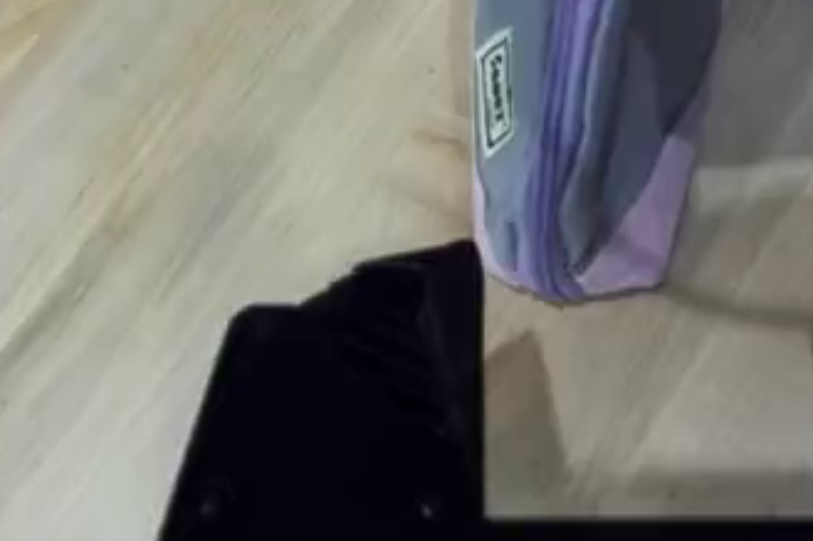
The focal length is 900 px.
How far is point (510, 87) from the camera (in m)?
0.288
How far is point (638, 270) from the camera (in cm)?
30.5
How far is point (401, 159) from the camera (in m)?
0.356
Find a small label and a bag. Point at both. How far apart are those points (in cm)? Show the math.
Small label: pixel (492, 60), depth: about 30.0 cm
Bag: pixel (596, 28), depth: about 25.4 cm
Offset in the image plane: about 2.9 cm
Depth offset = 30.0 - 25.4 = 4.6 cm
Straight-line distance = sqrt(offset in the image plane^2 + depth offset^2) = sqrt(2.9^2 + 4.6^2) = 5.4 cm
